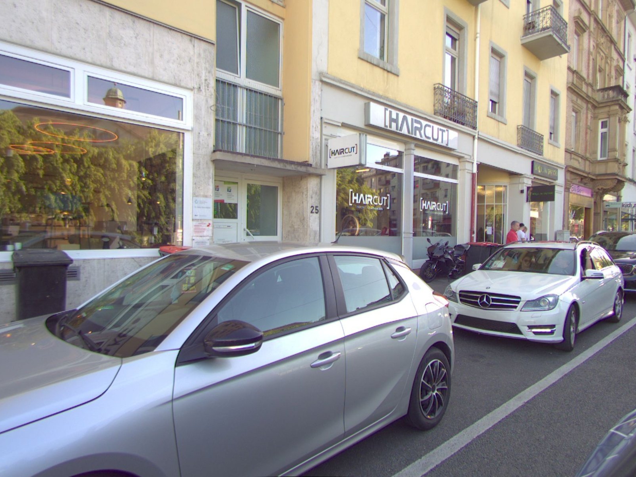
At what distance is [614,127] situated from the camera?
2148cm

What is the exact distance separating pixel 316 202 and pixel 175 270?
233 inches

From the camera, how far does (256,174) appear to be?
8.25 metres

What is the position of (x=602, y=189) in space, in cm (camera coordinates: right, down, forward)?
(1602, -264, 2276)

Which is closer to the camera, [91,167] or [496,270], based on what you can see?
[496,270]

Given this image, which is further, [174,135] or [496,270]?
[174,135]

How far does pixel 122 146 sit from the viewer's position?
937cm

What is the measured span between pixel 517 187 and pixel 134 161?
46.3 ft

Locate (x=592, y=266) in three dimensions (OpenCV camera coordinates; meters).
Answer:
(4.15, 0.40, 6.12)

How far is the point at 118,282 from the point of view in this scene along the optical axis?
2.74 metres

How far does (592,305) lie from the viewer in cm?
600

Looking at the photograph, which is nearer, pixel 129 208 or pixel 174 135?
pixel 174 135

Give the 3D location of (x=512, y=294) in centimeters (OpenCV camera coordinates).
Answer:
(265, 73, 549)

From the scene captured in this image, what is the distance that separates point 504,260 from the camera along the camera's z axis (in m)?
6.89

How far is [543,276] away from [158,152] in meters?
6.92

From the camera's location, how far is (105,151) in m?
10.4

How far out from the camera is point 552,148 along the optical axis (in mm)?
17449

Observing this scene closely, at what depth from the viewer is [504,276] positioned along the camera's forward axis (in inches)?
234

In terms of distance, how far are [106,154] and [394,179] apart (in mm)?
7715

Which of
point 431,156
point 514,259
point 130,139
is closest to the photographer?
point 514,259

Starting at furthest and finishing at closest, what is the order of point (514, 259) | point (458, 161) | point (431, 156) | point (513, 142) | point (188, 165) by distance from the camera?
point (513, 142)
point (458, 161)
point (431, 156)
point (514, 259)
point (188, 165)

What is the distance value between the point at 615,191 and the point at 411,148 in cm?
2155

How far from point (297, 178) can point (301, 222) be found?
0.91 m
